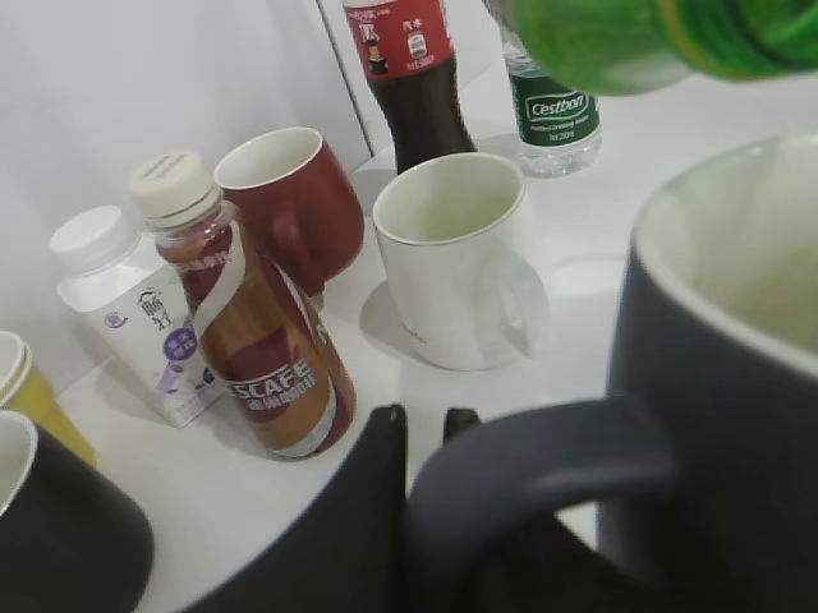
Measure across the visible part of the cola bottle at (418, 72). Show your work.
Physical span ≈ 5.7 cm
Opposite edges: (370, 87), (455, 62)
Span in pixels = √((455 - 370)² + (87 - 62)²) = 89 px
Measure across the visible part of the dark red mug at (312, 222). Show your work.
Physical span ≈ 11.3 cm
Opposite edges: (254, 138), (344, 269)
Span in pixels = √((344 - 254)² + (269 - 138)²) = 159 px
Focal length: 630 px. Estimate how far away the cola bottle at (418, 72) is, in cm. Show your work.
Distance from the camera = focal length × physical span / span in pixels = 630 × 5.7 / 89 = 40.3 cm
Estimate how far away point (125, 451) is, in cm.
36.4
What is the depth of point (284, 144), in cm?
44.7
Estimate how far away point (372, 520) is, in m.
0.08
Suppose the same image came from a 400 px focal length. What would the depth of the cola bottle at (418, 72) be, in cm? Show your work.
Distance from the camera = focal length × physical span / span in pixels = 400 × 5.7 / 89 = 25.6 cm
